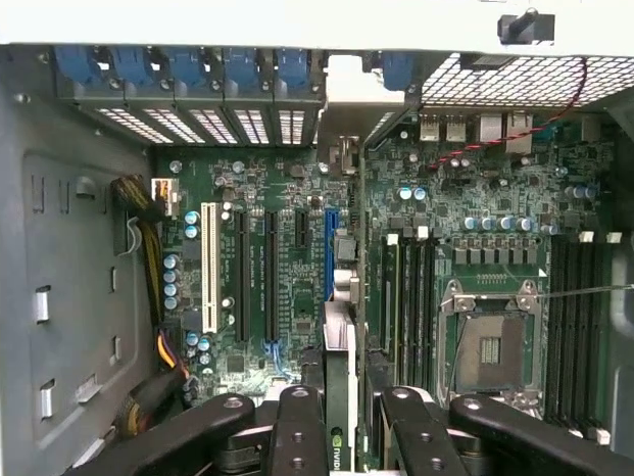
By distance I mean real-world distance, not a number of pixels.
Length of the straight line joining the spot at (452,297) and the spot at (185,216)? 19.5cm
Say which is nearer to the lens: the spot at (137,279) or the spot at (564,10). the spot at (564,10)
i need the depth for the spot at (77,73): 15.2cm
